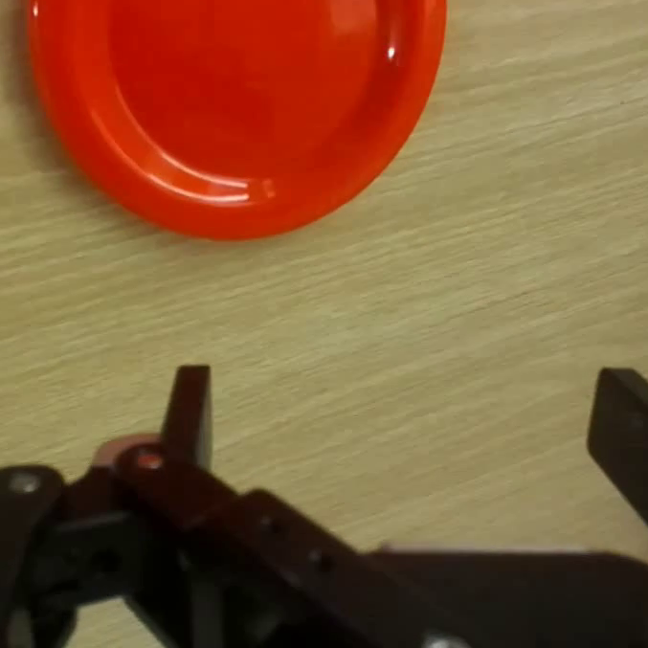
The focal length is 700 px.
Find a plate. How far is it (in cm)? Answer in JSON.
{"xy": [237, 73], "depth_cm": 23.3}
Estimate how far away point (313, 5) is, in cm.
23.1
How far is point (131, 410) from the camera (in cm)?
28.1
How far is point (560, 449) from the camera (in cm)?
37.1
